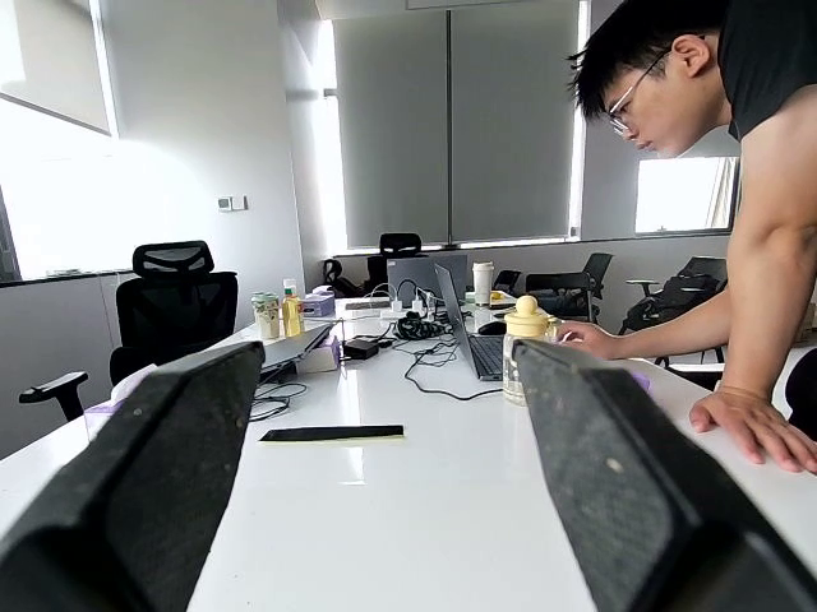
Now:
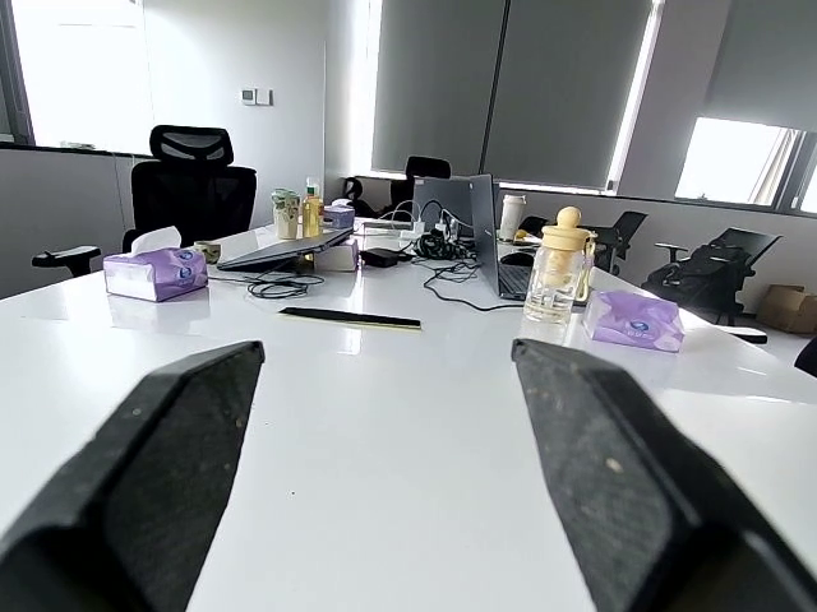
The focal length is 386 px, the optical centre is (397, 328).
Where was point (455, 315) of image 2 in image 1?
[437, 410]
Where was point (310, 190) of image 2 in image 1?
[288, 291]
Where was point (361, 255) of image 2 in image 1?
[343, 349]
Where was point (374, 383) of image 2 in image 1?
[358, 518]
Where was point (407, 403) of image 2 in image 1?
[392, 541]
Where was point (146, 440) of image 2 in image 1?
on the gripper
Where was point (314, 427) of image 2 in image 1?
[298, 593]
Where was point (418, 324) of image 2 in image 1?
[400, 431]
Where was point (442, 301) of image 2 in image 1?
[423, 395]
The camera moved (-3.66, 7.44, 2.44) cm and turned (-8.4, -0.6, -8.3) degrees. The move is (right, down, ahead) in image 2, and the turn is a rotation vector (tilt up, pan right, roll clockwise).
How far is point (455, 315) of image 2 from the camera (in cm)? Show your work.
Match in image 1: (437, 410)
Lens distortion: small
Corrected for the turn = (437, 410) rotated by (8.4, 0.6, 8.3) degrees = (432, 358)
Parallax in y = 358 - 315 = 43 px
Pixels from centre = 358 - 328 = 30 px
Depth = (focal length * move down - pixels from centre * move ahead) / parallax = (386 * 7.44 - 30 * 2.44) / 43 = (2871.84 - 73.2) / 43 = 2798.64 / 43 = 65.1 cm
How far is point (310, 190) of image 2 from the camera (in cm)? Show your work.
Match in image 1: (288, 291)
Lens distortion: small
Corrected for the turn = (288, 291) rotated by (8.4, 0.6, 8.3) degrees = (300, 217)
Parallax in y = 217 - 190 = 27 px
Pixels from centre = 217 - 328 = -111 px
Depth = (focal length * move down - pixels from centre * move ahead) / parallax = (386 * 7.44 - (-111) * 2.44) / 27 = (2871.84 - (-270.84)) / 27 = 3142.68 / 27 = 116.4 cm
